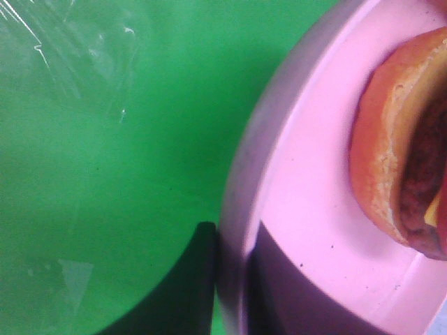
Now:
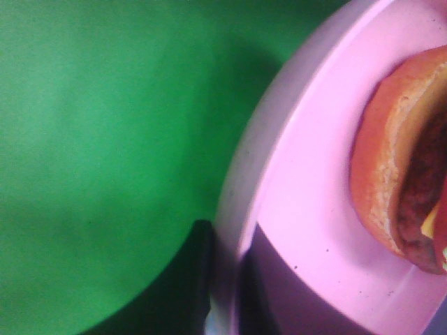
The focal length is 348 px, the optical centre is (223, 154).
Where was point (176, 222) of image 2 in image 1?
hidden
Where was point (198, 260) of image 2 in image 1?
on the gripper
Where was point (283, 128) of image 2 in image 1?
moved
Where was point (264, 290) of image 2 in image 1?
on the gripper
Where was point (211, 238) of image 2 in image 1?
on the gripper
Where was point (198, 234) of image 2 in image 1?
on the gripper
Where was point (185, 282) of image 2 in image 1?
on the gripper
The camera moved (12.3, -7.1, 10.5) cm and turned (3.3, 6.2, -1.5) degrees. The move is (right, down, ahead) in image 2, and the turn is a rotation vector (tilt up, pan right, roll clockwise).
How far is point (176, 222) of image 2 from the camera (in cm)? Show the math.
Match in image 1: hidden, so can't triangulate
Estimated depth ~ 22.9 cm
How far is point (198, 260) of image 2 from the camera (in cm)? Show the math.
Match in image 1: it moves with the camera, so can't triangulate
Estimated depth ~ 8.8 cm
